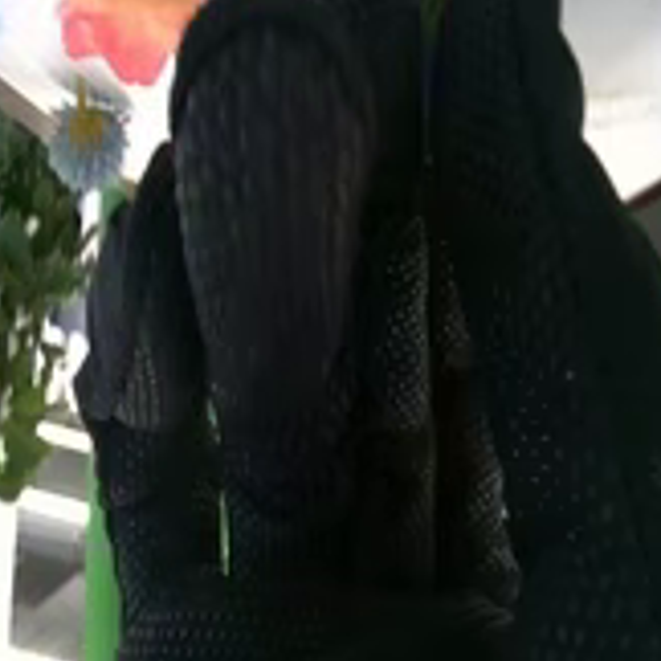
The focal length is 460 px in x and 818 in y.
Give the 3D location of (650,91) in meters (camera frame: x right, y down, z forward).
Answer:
(0.089, -0.037, 0.129)

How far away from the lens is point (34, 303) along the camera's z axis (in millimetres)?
2313

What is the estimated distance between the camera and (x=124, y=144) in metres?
0.227

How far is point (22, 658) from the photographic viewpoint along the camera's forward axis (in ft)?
8.437

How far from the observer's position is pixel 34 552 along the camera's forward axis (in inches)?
114.56

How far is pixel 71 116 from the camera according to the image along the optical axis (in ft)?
0.703

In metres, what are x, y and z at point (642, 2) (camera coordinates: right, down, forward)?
(0.068, -0.040, 0.101)

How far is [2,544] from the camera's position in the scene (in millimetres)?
2594

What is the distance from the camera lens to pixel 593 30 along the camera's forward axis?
11.2 centimetres

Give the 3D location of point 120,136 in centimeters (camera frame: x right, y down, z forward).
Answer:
(-10.1, -5.3, 22.2)

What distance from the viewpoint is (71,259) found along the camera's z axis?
239.5cm

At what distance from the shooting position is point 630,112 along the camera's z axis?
139 mm
